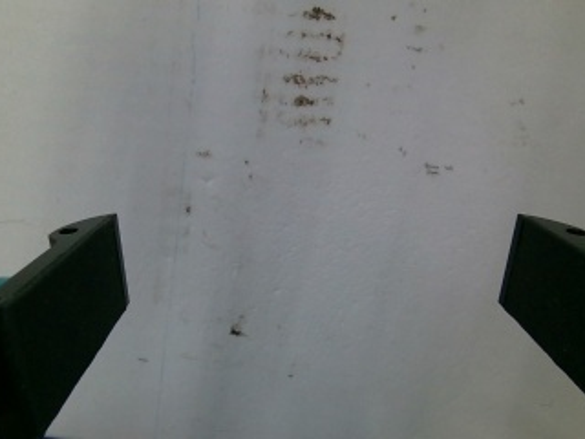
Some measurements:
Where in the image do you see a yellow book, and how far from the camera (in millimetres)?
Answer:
I don't see any yellow book in this image.
